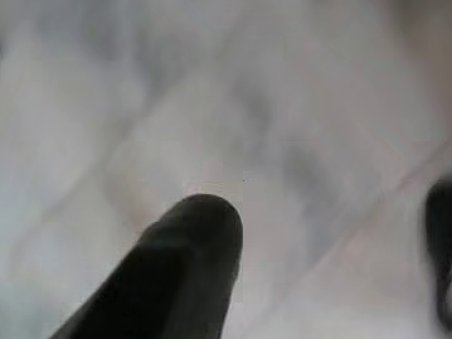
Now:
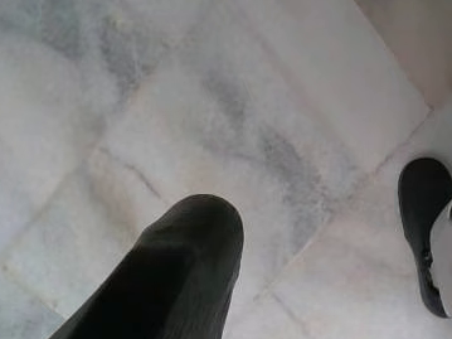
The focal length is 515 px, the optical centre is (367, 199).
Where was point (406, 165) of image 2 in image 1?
[428, 184]
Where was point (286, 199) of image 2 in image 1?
[306, 211]
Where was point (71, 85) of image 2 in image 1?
[102, 84]
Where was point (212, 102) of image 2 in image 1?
[239, 110]
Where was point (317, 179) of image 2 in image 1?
[338, 193]
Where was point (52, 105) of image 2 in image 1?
[81, 102]
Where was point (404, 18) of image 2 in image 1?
[435, 41]
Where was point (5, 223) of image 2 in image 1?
[22, 217]
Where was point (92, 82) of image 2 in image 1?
[123, 83]
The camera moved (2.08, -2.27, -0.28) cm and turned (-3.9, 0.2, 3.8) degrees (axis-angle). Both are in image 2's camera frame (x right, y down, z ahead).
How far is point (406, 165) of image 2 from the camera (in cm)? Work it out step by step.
In image 1: (428, 184)
Lens distortion: small
Without the rotation = (428, 184) rotated by (3.9, -0.2, -3.8) degrees = (424, 145)
Disparity in y = 145 - 165 = -20 px
Pixels from centre = 145 - 199 = -54 px
Depth = (focal length * move down - pixels from centre * move ahead) / disparity = (515 * (-2.27) - (-54) * (-0.28)) / (-20) = (-1169.05 - 15.12) / (-20) = -1184.17 / (-20) = 59.2 cm
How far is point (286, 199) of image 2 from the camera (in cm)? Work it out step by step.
In image 1: (306, 211)
Lens distortion: small
Without the rotation = (306, 211) rotated by (3.9, -0.2, -3.8) degrees = (304, 180)
Disparity in y = 180 - 199 = -19 px
Pixels from centre = 180 - 199 = -19 px
Depth = (focal length * move down - pixels from centre * move ahead) / disparity = (515 * (-2.27) - (-19) * (-0.28)) / (-19) = (-1169.05 - 5.32) / (-19) = -1174.37 / (-19) = 61.8 cm
